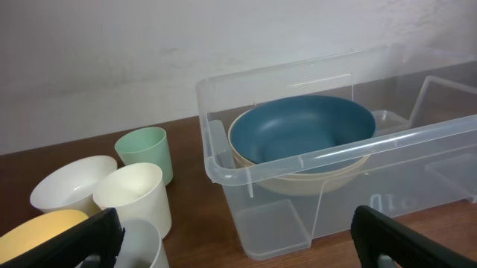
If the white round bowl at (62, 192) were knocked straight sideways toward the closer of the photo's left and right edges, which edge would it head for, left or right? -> left
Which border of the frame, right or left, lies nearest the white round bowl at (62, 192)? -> left
